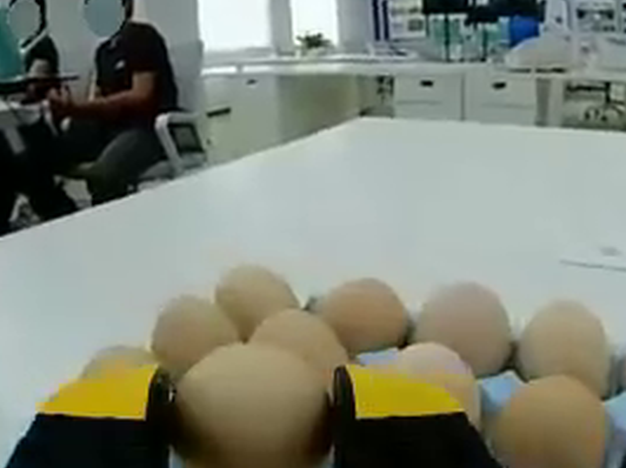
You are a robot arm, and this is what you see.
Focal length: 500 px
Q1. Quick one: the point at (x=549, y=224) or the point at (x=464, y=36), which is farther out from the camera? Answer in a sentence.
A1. Of the point at (x=464, y=36) and the point at (x=549, y=224), the more distant from the viewpoint is the point at (x=464, y=36).

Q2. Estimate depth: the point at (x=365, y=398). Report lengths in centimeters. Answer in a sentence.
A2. The point at (x=365, y=398) is at a depth of 9.8 cm.

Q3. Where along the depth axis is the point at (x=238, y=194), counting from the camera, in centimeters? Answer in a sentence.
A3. From the lens, the point at (x=238, y=194) is about 54.7 cm away.

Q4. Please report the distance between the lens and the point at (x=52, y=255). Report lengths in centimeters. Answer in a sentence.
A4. Along the camera's viewing axis, the point at (x=52, y=255) is 38.1 cm out.

